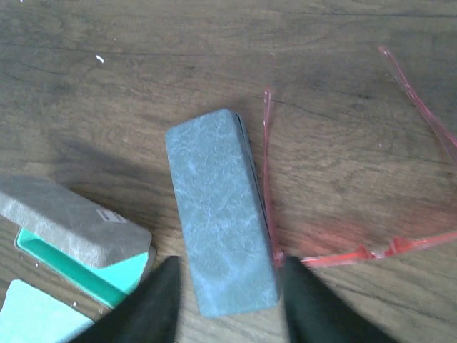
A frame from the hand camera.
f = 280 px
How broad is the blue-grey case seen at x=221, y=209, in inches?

Approx. 2.7 in

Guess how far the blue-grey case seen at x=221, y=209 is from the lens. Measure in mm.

Approx. 221 mm

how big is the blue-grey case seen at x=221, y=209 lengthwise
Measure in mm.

Approx. 158 mm

